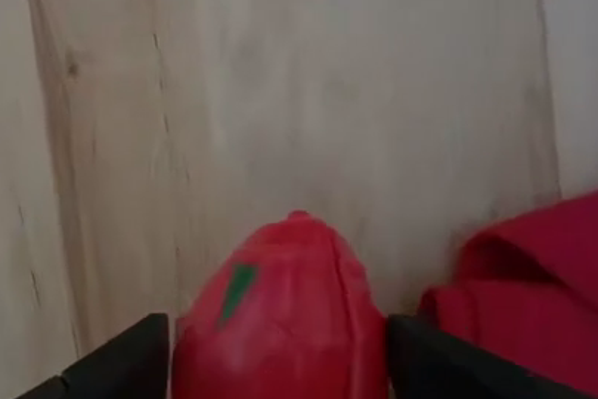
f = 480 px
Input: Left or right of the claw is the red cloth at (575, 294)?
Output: It's right for the red cloth at (575, 294).
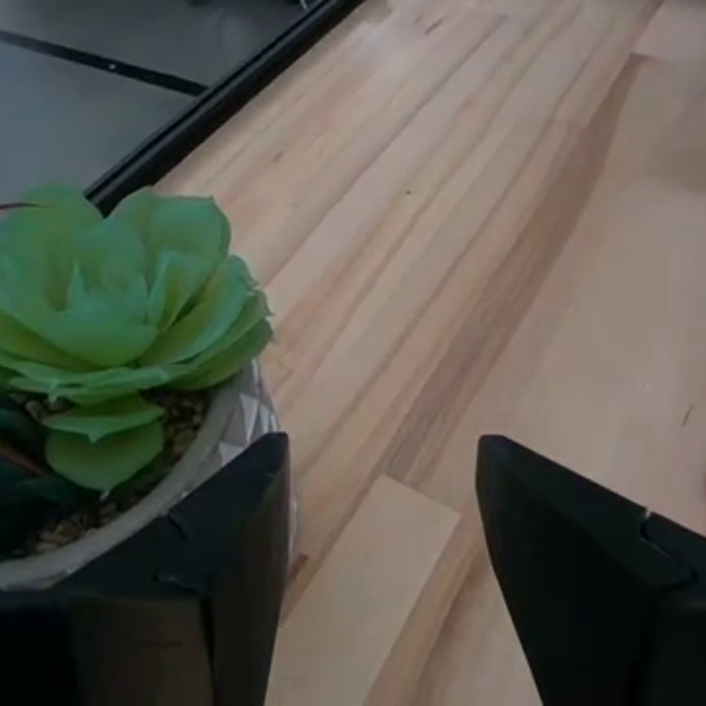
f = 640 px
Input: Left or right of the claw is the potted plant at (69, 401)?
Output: It's left for the potted plant at (69, 401).
